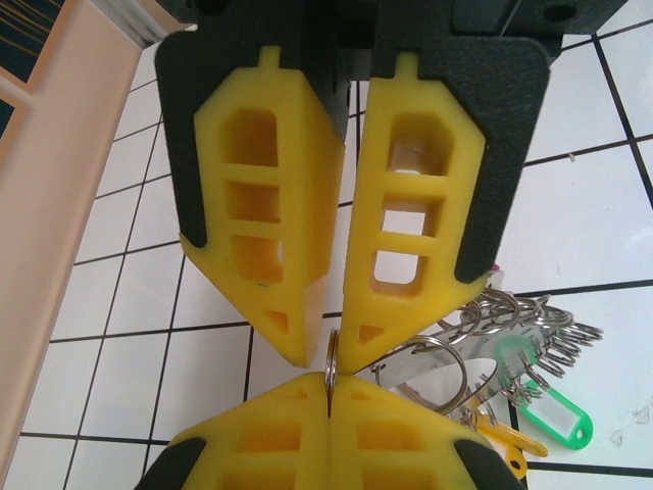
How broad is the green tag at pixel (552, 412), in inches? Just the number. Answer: 0.9
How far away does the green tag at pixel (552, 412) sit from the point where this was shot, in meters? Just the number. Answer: 0.230
